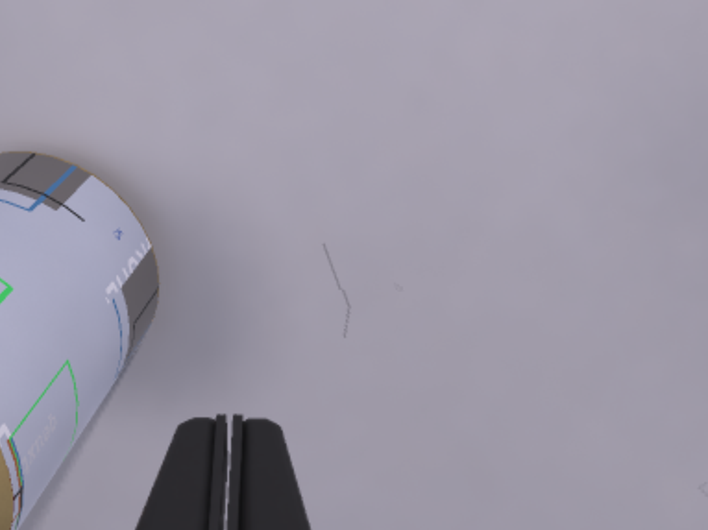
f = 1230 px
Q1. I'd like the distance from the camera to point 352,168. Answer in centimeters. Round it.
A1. Estimated at 33 cm.

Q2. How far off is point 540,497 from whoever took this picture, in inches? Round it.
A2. The camera is 15 in from point 540,497.

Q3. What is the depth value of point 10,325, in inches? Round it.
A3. Approximately 11 in.

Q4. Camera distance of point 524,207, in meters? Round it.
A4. Estimated at 0.33 m.

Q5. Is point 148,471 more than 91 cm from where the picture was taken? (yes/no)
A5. No.

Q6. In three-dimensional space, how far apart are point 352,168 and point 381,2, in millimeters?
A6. It comes to 47 mm.

